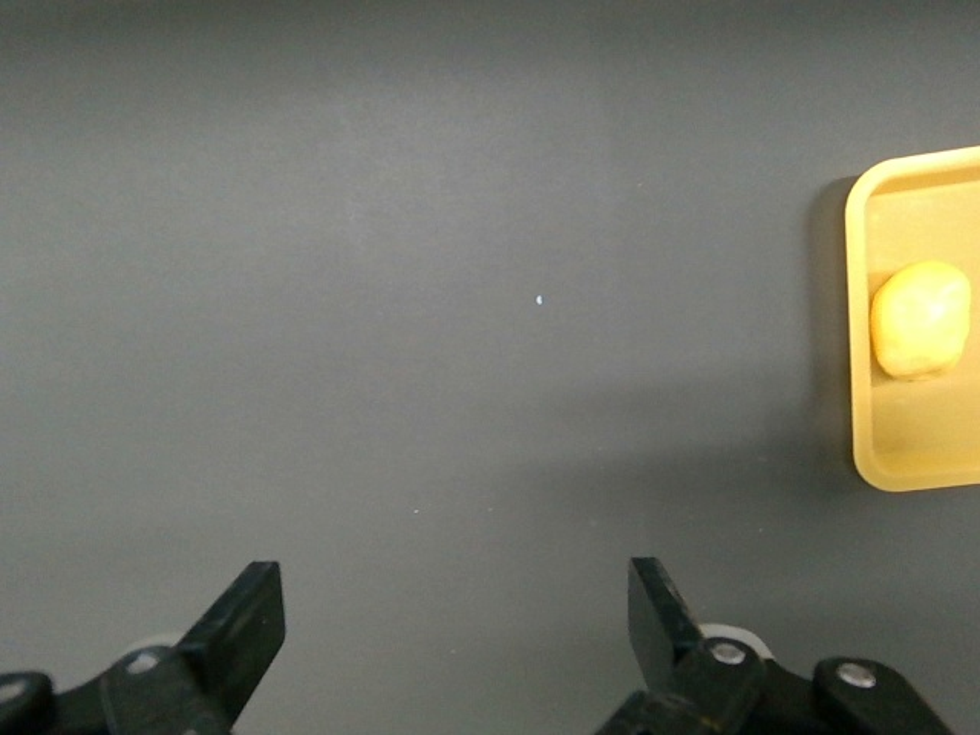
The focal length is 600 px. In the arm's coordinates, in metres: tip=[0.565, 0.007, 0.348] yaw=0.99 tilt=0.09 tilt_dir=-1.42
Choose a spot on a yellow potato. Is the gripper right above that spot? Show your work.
Yellow potato: at (921, 310)
Where the gripper would land: (509, 386)
Error right in the picture ≈ 0.307 m
Error up in the picture ≈ 0.061 m
Picture right, in the arm's axes = (cos(yaw), sin(yaw)) = (cos(0.99), sin(0.99)) = (0.549, 0.836)
Picture up, in the arm's axes = (-sin(yaw), cos(yaw)) = (-0.836, 0.549)
Move = error right × picture right + error up × picture up = 0.307 × (0.549, 0.836) + 0.061 × (-0.836, 0.549) = (0.118, 0.290) m
New position = tip + move = (0.565, 0.007) + (0.118, 0.290) = (0.683, 0.297) m
Length of the move = √(0.118² + 0.290²) = 0.313 m
Lined up (within 0.02 m)? 0.313 ≥ 0.02, so no
